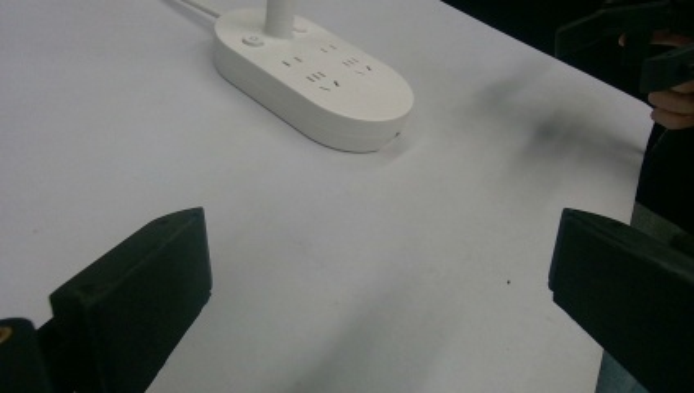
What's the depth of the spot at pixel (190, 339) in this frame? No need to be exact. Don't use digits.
fifteen centimetres
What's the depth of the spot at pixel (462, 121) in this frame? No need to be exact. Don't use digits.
thirty-three centimetres
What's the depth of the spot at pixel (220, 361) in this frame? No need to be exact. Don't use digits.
fifteen centimetres
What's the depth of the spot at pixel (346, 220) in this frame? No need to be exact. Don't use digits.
twenty-two centimetres
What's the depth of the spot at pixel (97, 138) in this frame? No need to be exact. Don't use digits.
twenty-one centimetres
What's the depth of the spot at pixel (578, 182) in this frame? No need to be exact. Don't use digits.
thirty-one centimetres
